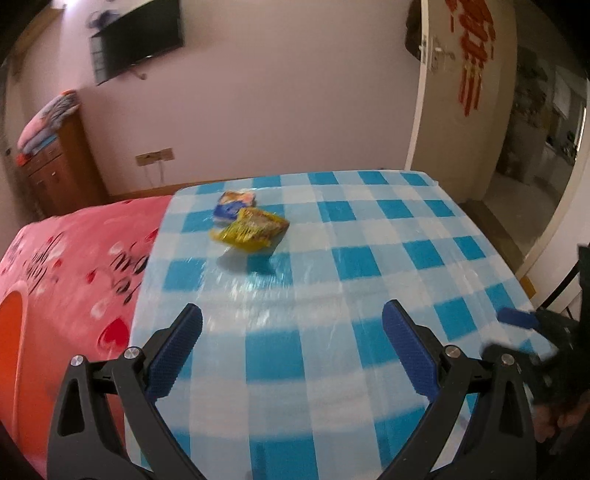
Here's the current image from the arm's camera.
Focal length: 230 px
the depth at the yellow snack wrapper at 251,230? No need to be exact.
Answer: around 281 mm
Camera-wise, the blue-and-white checked table at 369,259 or the blue-and-white wrapper at 234,205, which is closer?
Answer: the blue-and-white checked table
How far away from the viewer does the surface at 398,76 sit? No need to be exact.
Answer: around 1013 mm
In this picture, how far from the camera is the surface at 219,260? No need to be exact.
Answer: around 292 mm
Give me the direct distance from the blue-and-white checked table at 369,259 to the surface at 338,324. No need to be exact.
Answer: around 107 mm
How much distance separates the camera from the surface at 312,352? No need to be exact.
Answer: around 205 mm
Depth-wise, the surface at 319,356 or the surface at 396,79: which comes first?
Answer: the surface at 319,356
Check if the surface at 338,324 is closer to camera than the surface at 194,230.
Answer: yes
